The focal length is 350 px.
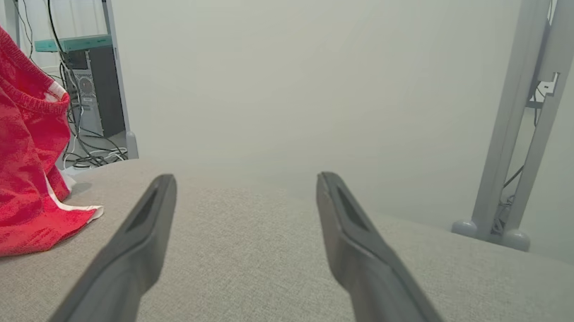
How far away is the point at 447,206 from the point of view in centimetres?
67.5

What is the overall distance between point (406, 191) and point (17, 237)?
0.618m

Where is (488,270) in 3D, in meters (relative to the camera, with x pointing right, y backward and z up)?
(0.174, -0.337, -0.094)

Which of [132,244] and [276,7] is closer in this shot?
[132,244]

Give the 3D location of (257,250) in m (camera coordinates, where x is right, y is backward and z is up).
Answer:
(-0.028, -0.332, -0.082)

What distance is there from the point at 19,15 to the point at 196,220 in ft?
5.065

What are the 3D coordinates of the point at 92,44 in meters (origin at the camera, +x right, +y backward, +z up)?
(-0.820, -1.347, 0.488)

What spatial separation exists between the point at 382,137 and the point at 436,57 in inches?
6.66

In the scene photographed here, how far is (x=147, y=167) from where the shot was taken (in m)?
0.534

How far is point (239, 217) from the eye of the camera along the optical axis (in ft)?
1.284

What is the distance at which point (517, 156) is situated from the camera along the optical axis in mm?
596

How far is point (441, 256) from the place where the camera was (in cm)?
35.0

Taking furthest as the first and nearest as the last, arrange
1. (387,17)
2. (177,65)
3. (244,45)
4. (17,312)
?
(177,65), (244,45), (387,17), (17,312)

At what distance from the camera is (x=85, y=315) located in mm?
61

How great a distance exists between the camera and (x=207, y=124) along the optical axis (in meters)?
0.893

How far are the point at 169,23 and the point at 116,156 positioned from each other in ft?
2.666

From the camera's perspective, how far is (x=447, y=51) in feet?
1.887

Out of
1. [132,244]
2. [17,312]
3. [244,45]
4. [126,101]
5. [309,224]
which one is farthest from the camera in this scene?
[126,101]

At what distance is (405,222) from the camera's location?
418 mm

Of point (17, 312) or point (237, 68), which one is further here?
point (237, 68)

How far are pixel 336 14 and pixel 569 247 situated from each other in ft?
1.745

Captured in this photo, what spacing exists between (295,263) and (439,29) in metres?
0.455

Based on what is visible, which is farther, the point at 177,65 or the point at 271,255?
the point at 177,65
